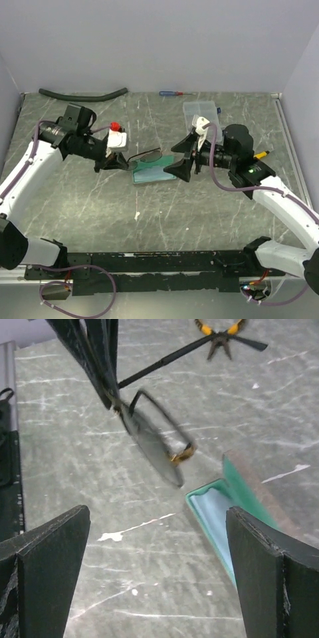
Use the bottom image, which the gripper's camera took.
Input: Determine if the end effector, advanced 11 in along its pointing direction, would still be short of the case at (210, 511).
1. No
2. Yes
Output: 1. No
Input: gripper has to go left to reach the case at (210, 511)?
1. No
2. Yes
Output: 1. No
